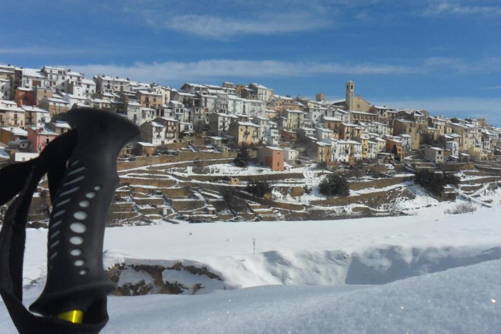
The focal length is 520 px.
Q1. How far from the camera would you say the black trekking pole grip at pixel [82, 212] is?
(A) 36.5 cm
(B) 54.5 cm
A1. A

Q2. How big is the black trekking pole grip at pixel [82, 212] along its longest side?
(A) 22.8 cm
(B) 35.9 cm
(C) 14.5 cm
(D) 56.4 cm
A2. C

Q3. What's the grasp width for the black trekking pole grip at pixel [82, 212]?
(A) 3.9 cm
(B) 8.0 cm
A3. A

